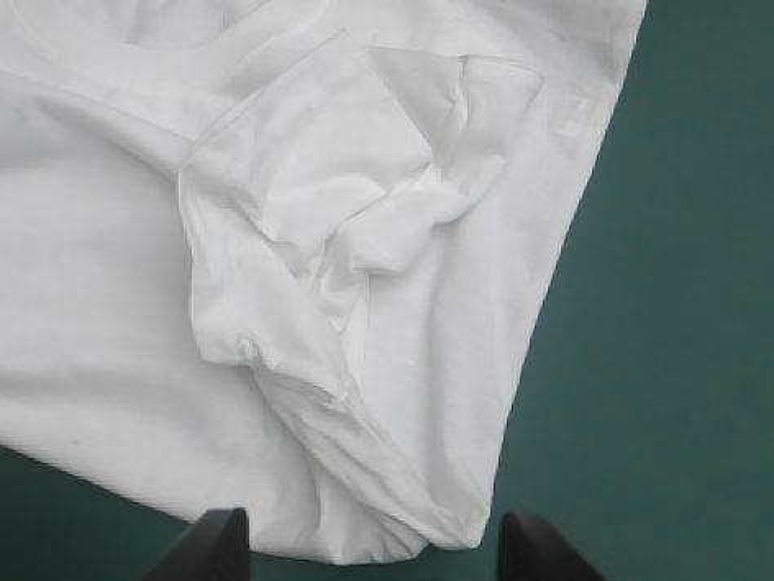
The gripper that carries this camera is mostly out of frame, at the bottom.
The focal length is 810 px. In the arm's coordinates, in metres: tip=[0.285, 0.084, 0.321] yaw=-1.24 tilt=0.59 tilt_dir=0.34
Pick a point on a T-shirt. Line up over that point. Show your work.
T-shirt: pixel (210, 255)
Going straight down, the gripper lands at: (363, 550)
Offset right in the picture ≈ -0.069 m
Offset up in the picture ≈ 0.123 m
Picture right, in the arm's axes = (cos(yaw), sin(yaw)) = (cos(-1.24), sin(-1.24)) = (0.325, -0.946)
Picture up, in the arm's axes = (-sin(yaw), cos(yaw)) = (0.946, 0.325)
Move = offset right × picture right + offset up × picture up = -0.069 × (0.325, -0.946) + 0.123 × (0.946, 0.325) = (0.094, 0.105) m
New position = tip + move = (0.285, 0.084) + (0.094, 0.105) = (0.379, 0.189) m
Length of the move = √(0.094² + 0.105²) = 0.141 m
Already lined up (within 0.02 m)? 0.141 ≥ 0.02, so no
